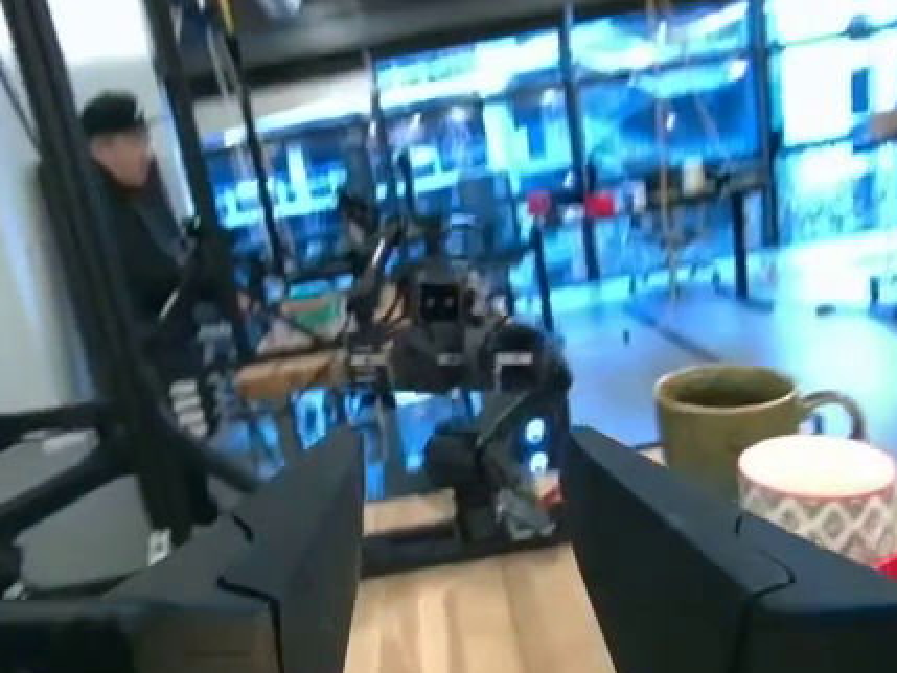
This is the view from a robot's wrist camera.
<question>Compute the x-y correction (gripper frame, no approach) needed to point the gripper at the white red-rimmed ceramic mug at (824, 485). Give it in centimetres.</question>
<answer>Right: 21.4 centimetres, down: 15.0 centimetres</answer>
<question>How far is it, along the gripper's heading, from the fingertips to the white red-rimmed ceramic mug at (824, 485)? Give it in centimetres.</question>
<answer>About 22.6 centimetres</answer>
